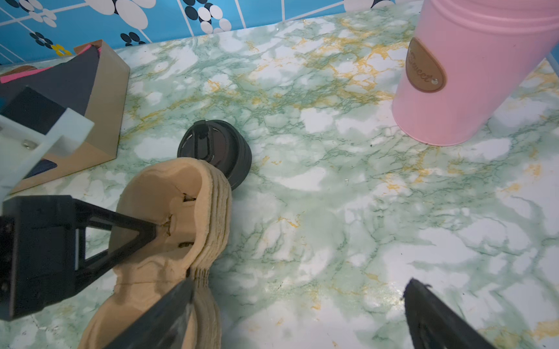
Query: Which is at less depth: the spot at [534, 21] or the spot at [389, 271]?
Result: the spot at [534, 21]
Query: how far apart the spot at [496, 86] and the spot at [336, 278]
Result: 22.1 cm
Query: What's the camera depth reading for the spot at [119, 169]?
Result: 33.7 cm
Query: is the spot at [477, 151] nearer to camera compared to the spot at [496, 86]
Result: no
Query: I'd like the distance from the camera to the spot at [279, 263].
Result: 23.9 cm
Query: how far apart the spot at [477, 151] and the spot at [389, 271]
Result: 17.4 cm
